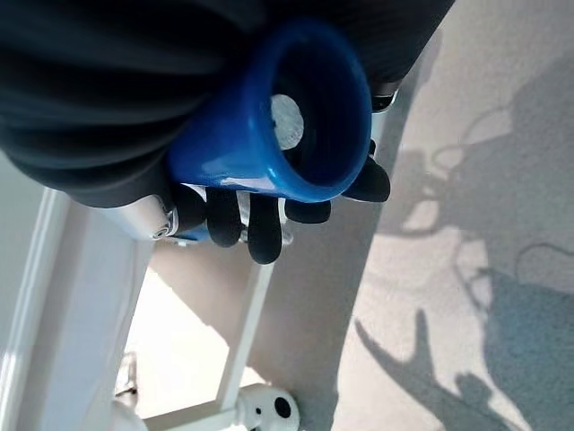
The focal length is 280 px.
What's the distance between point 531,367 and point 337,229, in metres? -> 0.313 m
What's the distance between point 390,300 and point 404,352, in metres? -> 0.079 m
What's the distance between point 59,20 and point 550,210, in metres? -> 0.488 m
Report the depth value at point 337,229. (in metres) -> 0.501 m
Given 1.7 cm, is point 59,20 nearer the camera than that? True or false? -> False
